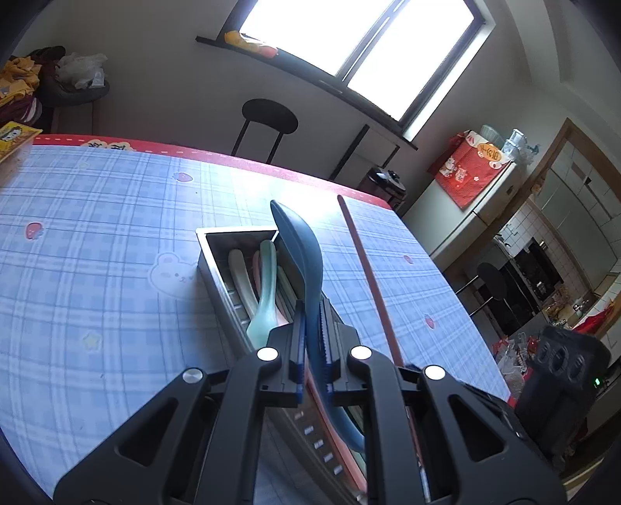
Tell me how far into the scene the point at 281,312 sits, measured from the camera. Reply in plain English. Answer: It's about 217 mm away.
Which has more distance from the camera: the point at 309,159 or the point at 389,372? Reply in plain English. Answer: I think the point at 309,159.
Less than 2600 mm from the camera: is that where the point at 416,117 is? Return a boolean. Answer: true
